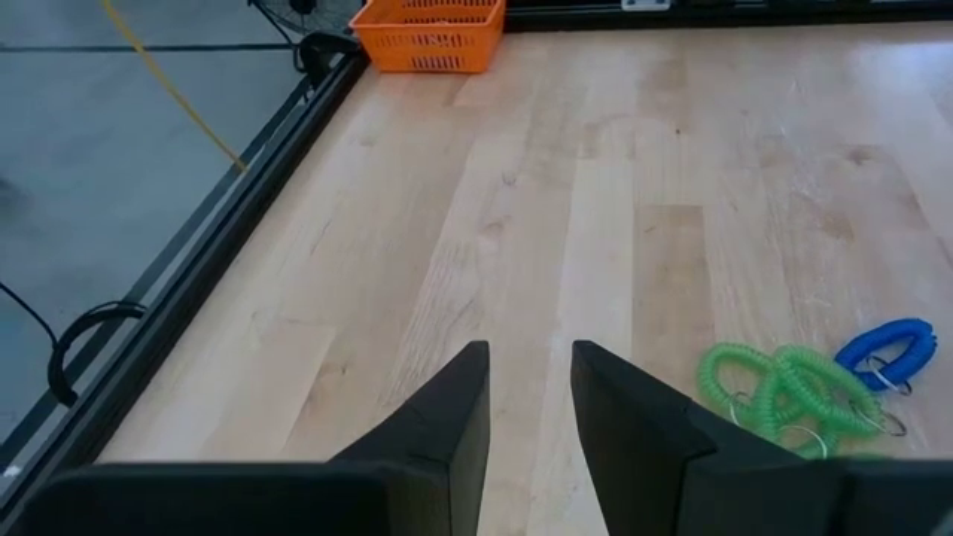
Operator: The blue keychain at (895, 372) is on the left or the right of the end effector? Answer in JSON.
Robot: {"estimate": "right"}
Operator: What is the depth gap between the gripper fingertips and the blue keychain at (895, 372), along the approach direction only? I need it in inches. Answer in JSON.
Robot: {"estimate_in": 4.8}
